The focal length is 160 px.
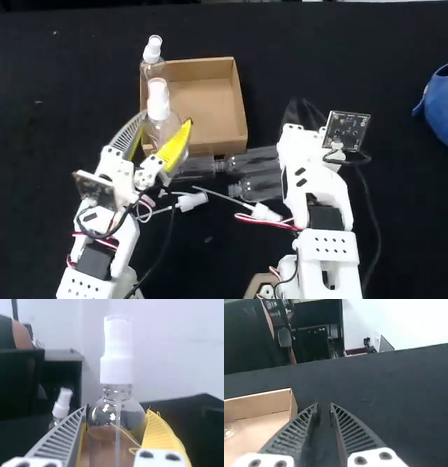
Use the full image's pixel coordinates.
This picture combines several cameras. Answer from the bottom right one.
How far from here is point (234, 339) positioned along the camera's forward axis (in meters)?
0.567

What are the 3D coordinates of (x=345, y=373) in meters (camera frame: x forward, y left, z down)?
(0.346, -0.027, -0.018)

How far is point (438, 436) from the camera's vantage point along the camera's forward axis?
226 mm

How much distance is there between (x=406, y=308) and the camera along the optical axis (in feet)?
2.424

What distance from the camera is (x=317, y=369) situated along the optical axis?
371 millimetres

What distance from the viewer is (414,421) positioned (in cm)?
24.6

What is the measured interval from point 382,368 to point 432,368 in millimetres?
95

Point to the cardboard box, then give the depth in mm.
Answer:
[259, 404], 276 mm

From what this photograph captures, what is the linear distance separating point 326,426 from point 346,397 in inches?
2.68

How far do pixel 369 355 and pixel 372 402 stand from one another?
139 millimetres

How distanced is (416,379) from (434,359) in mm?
71

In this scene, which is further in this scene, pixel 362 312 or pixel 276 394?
pixel 362 312

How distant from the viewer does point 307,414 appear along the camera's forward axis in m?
0.117

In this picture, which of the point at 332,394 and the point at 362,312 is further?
the point at 362,312

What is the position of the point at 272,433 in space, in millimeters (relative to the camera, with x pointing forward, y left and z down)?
(264, 102, 85)

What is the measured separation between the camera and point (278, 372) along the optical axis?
387 mm

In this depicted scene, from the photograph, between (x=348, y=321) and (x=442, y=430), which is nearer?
(x=442, y=430)

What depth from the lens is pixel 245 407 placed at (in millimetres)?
277
